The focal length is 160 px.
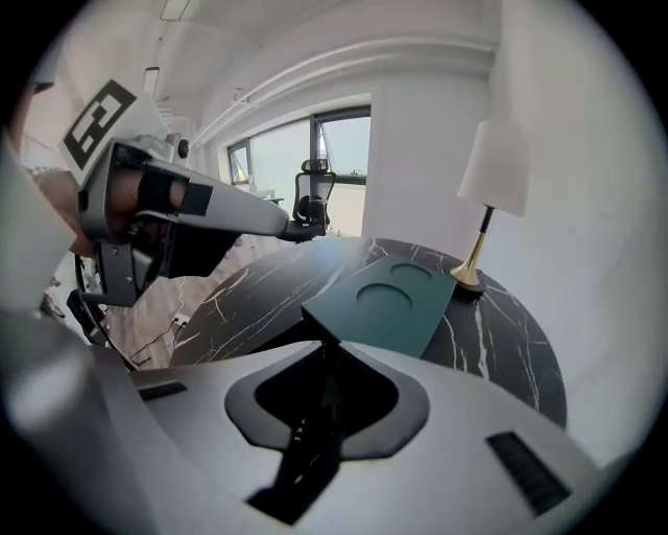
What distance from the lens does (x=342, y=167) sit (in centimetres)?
193.5

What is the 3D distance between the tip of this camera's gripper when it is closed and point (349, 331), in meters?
0.071

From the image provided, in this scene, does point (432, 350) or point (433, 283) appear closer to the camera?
point (432, 350)

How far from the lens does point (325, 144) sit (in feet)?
6.225

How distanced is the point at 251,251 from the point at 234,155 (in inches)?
104.97

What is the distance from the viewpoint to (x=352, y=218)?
2.112 metres

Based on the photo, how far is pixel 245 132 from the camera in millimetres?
2058

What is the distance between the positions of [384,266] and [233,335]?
0.297m

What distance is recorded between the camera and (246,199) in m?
0.093

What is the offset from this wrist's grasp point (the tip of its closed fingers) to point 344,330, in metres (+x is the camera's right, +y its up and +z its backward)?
(0.019, -0.022, -0.065)

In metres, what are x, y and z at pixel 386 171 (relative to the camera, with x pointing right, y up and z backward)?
(0.496, 0.890, -1.340)

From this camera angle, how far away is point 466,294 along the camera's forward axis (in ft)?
1.009

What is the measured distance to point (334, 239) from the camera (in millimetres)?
595

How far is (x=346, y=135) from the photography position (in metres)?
1.684

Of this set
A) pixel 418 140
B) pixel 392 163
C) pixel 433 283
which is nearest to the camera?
pixel 433 283

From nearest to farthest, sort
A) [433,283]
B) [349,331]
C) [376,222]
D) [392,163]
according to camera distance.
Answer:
[349,331], [433,283], [392,163], [376,222]

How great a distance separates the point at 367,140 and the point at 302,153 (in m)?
1.012

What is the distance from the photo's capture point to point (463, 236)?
3.765ft

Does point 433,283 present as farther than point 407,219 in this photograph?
No

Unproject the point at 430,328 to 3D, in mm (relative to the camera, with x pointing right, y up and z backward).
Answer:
(118, -78, -170)

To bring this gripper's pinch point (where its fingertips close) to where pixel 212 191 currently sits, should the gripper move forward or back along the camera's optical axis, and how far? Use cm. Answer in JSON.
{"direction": "back", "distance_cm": 3.0}

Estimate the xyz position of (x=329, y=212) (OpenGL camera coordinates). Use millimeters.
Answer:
(-80, 775, -2262)

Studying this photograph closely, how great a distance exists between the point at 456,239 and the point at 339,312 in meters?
1.505

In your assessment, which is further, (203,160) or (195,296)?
(203,160)

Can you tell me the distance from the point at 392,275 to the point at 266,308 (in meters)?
0.245

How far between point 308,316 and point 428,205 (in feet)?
4.898

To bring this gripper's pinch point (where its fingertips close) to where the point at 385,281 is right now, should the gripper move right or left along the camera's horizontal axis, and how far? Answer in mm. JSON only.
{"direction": "right", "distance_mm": 91}
